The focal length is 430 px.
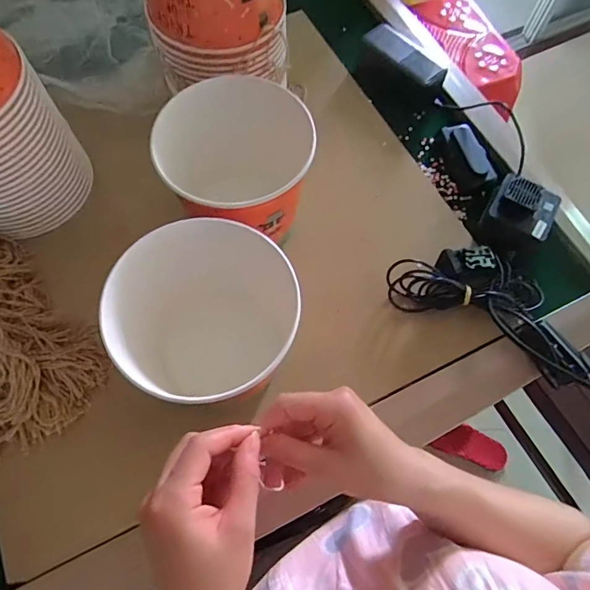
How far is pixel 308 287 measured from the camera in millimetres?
520

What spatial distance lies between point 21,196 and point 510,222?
1.832ft

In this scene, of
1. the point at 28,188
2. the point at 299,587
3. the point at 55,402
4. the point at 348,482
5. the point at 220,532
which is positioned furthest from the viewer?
the point at 28,188

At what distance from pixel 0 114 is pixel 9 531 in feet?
1.31

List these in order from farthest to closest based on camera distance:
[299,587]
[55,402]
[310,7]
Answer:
[310,7] > [55,402] > [299,587]

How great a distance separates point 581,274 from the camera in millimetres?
533

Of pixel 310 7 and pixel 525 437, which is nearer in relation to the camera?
pixel 310 7

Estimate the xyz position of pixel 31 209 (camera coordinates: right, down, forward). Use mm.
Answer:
(-307, -99, 506)

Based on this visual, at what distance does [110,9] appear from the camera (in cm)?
65.3

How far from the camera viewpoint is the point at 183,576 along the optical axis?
0.24m

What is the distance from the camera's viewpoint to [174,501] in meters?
0.24

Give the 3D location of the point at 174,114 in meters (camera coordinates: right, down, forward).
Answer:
(-0.127, -0.190, 0.456)

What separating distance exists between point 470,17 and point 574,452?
0.96 metres

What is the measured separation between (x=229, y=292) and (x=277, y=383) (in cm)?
12.0

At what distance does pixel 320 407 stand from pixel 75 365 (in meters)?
0.29

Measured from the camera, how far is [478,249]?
507 millimetres

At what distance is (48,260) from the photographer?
1.910ft

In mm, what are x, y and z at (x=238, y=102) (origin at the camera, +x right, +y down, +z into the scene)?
(-61, -209, 470)

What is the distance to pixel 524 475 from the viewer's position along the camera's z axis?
112.5cm

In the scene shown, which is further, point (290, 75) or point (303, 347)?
point (290, 75)

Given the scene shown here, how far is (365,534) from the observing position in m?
0.39

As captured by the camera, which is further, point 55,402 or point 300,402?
point 55,402

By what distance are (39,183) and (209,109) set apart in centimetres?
21.3
